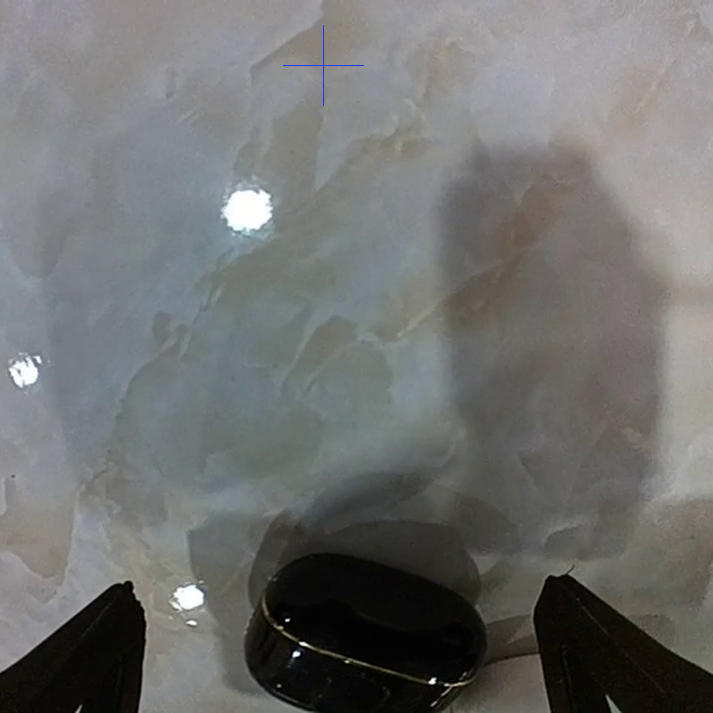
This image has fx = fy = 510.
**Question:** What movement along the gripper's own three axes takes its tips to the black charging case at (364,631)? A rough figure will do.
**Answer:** 5 mm to the right, 4 mm down, 2 mm back.

